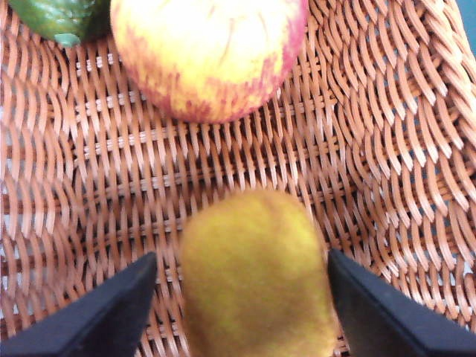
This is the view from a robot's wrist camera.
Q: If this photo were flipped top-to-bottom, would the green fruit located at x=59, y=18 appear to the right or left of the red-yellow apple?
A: left
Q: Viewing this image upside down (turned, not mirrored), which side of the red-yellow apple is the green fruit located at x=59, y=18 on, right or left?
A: right
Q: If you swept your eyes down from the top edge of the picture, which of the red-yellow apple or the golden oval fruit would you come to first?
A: the red-yellow apple
